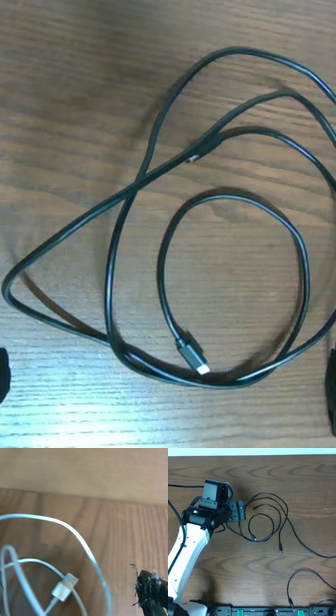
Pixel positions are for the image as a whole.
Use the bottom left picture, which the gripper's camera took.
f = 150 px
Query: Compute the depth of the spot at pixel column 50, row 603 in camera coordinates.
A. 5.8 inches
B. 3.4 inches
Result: A
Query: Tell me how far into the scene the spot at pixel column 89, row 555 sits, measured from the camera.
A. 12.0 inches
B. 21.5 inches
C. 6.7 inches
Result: C
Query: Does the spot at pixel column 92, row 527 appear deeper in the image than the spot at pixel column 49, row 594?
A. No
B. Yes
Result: B
